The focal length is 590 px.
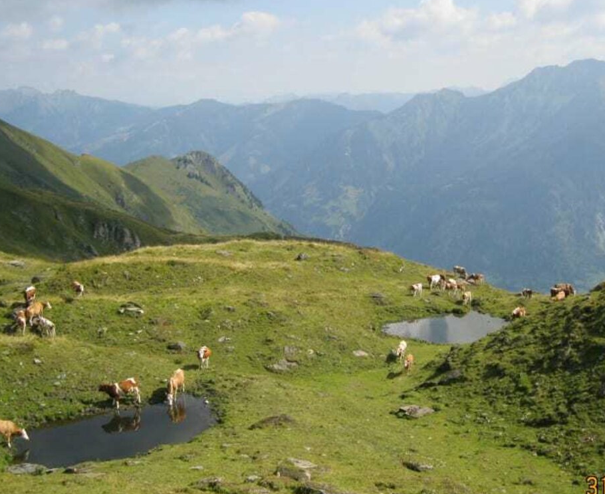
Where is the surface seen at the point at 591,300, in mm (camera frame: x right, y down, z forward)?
(22500, 4169, 44786)

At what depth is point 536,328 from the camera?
1799 inches

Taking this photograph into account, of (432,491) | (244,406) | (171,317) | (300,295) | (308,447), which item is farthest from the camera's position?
(300,295)

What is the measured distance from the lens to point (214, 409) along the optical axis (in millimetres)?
38692

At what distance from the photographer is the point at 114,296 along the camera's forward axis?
58.6 m

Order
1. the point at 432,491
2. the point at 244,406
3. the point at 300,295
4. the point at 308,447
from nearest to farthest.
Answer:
the point at 432,491, the point at 308,447, the point at 244,406, the point at 300,295

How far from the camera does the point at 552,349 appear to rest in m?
41.3

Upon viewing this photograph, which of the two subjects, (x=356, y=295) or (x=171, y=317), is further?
(x=356, y=295)

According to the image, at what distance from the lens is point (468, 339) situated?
63.2m

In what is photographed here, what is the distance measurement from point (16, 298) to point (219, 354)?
20.9 meters

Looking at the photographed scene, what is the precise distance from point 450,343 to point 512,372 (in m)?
20.4

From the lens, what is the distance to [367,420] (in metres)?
37.7

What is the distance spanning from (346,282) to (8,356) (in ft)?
150

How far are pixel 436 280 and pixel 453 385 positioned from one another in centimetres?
3720

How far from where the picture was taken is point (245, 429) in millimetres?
34069

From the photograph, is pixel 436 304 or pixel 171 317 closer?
pixel 171 317

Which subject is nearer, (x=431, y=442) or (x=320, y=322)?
(x=431, y=442)

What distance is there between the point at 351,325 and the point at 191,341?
17294 millimetres

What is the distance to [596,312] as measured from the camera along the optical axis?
139ft

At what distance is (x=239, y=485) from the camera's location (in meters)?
24.1

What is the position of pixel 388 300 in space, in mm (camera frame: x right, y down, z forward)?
(10616, 6587, 72186)

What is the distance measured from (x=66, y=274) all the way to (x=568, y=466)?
53.0m

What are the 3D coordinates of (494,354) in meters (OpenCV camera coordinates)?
(14.81, 8.26, 44.62)
